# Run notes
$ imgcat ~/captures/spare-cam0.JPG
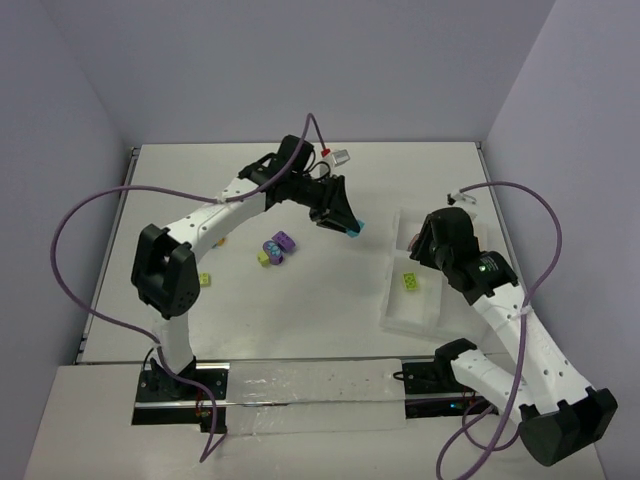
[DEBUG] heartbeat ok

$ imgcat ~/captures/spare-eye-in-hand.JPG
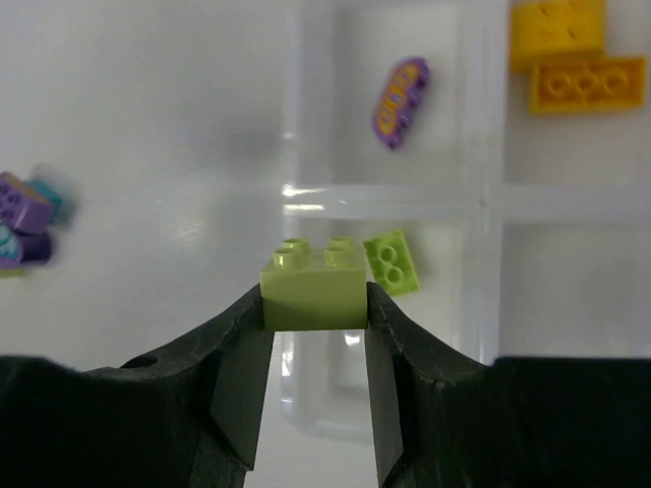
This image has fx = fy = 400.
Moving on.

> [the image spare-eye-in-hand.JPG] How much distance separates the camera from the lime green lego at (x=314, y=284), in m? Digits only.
0.126
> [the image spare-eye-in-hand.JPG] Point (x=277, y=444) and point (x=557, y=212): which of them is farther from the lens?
point (x=277, y=444)
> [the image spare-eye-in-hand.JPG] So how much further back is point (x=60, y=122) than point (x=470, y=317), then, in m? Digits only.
0.158
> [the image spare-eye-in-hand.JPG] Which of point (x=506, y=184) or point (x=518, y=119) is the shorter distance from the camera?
point (x=506, y=184)
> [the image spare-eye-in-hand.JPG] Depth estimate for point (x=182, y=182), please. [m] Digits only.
0.354
